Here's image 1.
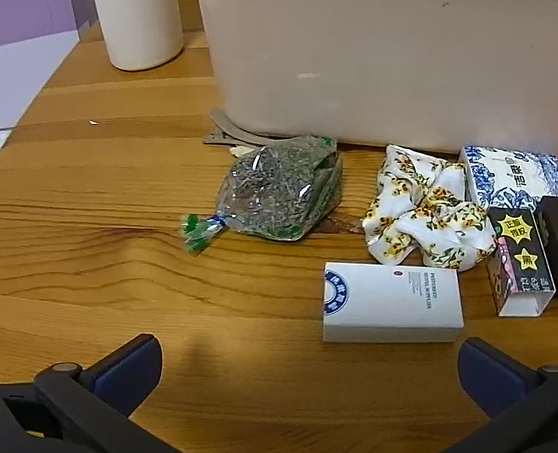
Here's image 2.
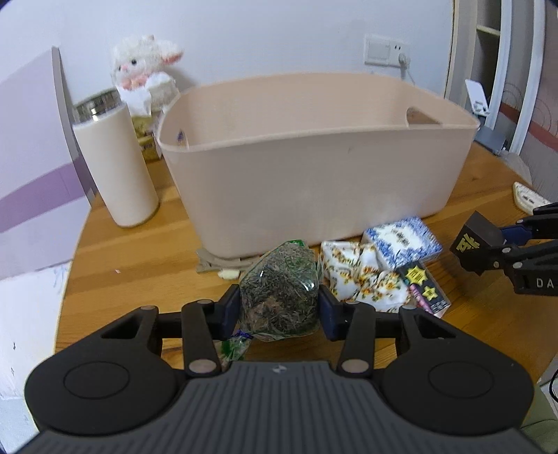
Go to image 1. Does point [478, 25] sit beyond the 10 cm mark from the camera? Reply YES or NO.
YES
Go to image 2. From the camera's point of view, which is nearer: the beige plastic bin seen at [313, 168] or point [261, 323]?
Point [261, 323] is in front.
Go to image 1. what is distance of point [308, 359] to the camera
Approximately 18.8 cm.
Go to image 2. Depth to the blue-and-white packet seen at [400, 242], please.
I'd estimate 21.0 cm.
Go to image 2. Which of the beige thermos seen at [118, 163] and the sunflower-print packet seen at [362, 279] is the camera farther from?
I think the beige thermos.
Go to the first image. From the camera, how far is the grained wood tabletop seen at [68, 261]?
22.5 cm.
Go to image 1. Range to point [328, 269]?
Around 19.8 cm.
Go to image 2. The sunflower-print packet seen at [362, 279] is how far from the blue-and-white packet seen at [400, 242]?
Best guess: 5.3 cm.
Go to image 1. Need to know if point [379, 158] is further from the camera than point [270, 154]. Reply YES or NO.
YES
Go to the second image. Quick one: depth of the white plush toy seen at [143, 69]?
Approximately 38.3 cm.
